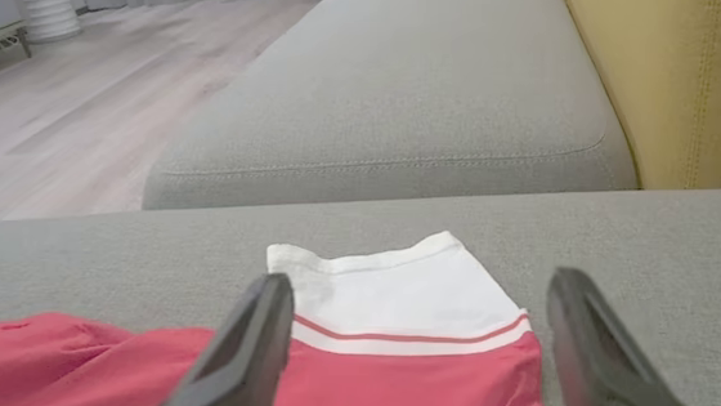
depth at the spot at pixel (124, 87): 8 ft.
camera-to-spot at pixel (70, 183) distance: 5 ft.
distant one of the spot at pixel (7, 242), the spot at pixel (50, 13): The spot at pixel (50, 13).
the spot at pixel (410, 48) depth value: 3 ft.
the spot at pixel (277, 17) depth: 10 ft.
distance the spot at pixel (301, 258) to the spot at pixel (277, 17): 10 ft.
line length the spot at pixel (124, 87) to the spot at pixel (70, 183): 3 ft.
